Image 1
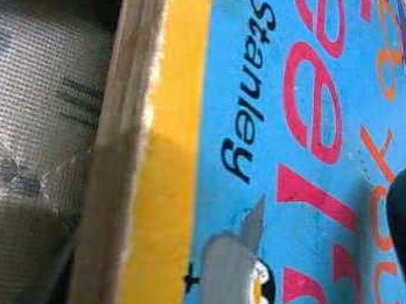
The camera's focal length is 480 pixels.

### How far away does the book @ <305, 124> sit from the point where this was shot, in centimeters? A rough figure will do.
~9 cm

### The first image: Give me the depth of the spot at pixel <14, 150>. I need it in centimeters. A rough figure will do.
~9 cm

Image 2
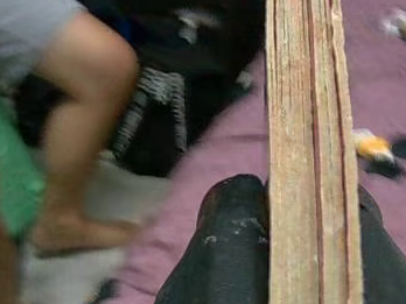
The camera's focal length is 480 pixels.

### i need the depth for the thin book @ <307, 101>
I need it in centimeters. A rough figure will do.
~7 cm

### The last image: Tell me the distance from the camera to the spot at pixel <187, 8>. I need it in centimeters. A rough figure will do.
~114 cm

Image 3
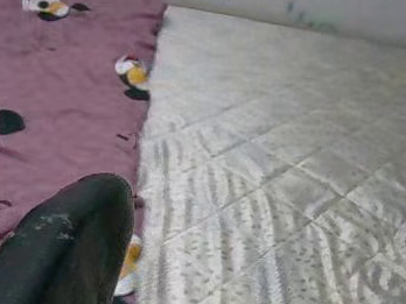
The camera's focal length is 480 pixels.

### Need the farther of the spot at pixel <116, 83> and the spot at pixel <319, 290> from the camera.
the spot at pixel <116, 83>

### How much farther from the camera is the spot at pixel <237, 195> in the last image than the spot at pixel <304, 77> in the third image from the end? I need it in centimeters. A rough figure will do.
60 cm

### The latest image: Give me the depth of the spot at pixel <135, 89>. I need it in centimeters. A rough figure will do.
~87 cm

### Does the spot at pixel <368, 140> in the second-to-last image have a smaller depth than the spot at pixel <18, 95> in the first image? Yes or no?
no

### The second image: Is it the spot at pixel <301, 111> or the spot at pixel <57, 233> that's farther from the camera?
the spot at pixel <57, 233>

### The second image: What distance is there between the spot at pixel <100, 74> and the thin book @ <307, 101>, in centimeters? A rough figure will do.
~84 cm

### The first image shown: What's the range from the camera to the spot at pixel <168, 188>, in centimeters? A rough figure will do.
~6 cm

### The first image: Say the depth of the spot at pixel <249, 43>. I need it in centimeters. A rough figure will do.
~8 cm

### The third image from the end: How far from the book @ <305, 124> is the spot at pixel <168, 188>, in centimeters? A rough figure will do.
~4 cm

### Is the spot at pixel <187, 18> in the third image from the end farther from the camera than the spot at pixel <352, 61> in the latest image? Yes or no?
no

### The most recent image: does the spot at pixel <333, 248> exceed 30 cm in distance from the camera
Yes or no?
yes

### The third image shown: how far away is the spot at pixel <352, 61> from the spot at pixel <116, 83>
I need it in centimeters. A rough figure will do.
~69 cm

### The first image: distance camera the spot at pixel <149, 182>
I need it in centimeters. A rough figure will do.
~6 cm

